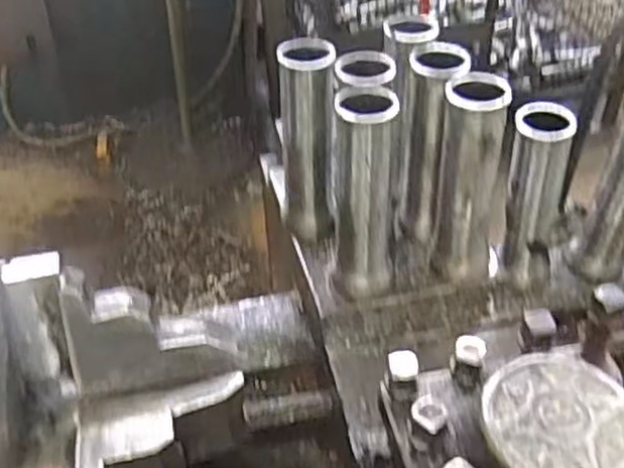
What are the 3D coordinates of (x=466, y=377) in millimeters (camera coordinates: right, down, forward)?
(93, 87, 452)

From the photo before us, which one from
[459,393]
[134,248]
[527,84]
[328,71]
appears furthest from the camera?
[527,84]

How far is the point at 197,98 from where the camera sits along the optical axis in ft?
7.356

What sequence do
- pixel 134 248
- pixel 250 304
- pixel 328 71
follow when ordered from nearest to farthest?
pixel 328 71 < pixel 250 304 < pixel 134 248

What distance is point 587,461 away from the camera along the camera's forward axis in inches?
14.73

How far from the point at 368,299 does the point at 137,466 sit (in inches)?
10.77

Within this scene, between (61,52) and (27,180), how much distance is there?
0.419 meters

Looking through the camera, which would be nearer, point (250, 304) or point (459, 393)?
point (459, 393)

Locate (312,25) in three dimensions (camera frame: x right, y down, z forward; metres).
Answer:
(0.000, -0.593, 2.080)

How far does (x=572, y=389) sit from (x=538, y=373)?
1.9cm

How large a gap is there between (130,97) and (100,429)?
2.069 m

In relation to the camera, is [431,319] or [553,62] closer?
[431,319]

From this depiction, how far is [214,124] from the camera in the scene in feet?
7.573

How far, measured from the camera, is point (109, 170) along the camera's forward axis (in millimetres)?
2271

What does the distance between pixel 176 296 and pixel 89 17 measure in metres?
1.006

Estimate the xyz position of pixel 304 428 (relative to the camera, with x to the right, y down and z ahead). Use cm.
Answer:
(-0.7, 18.4, 71.1)

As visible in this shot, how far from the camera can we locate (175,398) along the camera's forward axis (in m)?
0.480

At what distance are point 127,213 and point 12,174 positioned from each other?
1.510 feet

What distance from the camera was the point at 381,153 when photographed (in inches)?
23.08

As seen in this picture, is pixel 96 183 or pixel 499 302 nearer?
pixel 499 302

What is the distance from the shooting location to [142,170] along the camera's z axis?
2.250 meters

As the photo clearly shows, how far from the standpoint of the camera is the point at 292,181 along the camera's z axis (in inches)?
28.41

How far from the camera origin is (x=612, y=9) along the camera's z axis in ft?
7.252
